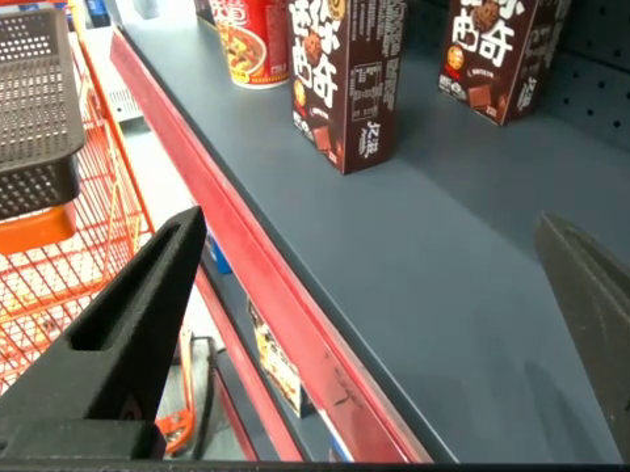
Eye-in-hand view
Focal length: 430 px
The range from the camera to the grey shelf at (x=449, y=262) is 27 cm.
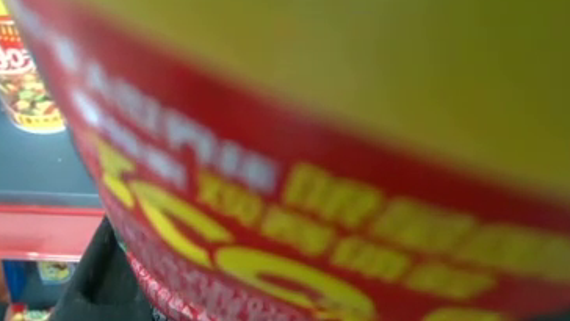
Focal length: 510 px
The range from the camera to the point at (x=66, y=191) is 34 cm.
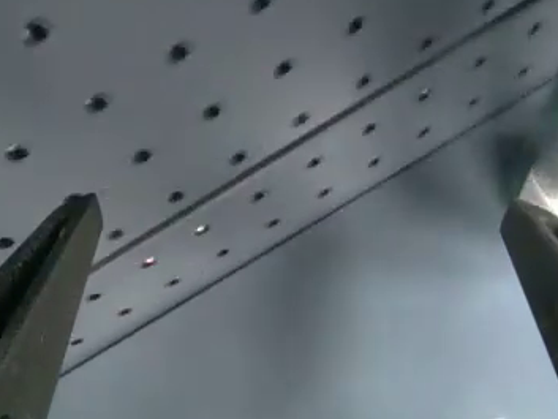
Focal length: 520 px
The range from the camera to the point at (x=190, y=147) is 16 cm.
